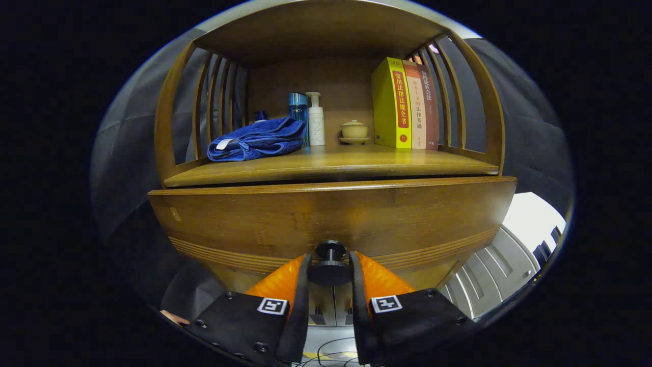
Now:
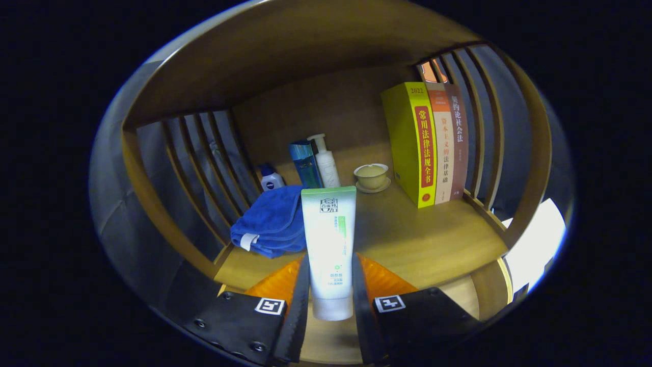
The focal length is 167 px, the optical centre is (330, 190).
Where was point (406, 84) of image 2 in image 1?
[388, 58]
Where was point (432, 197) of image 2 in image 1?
[409, 139]
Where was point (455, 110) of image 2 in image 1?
[424, 79]
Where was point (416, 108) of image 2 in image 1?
[393, 71]
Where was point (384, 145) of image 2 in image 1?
[368, 112]
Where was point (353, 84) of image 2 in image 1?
[351, 67]
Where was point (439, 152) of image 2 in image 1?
[412, 103]
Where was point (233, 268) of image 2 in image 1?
[194, 170]
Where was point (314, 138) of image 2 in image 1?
[310, 94]
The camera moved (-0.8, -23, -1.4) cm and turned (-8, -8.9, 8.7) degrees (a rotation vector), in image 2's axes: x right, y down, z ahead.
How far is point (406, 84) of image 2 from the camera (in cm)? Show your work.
In image 1: (388, 58)
Lens distortion: too large to triangulate
Depth by eye ~ 20.5 cm
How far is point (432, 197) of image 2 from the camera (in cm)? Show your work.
In image 1: (409, 139)
Lens distortion: too large to triangulate
Depth by eye ~ 30.9 cm
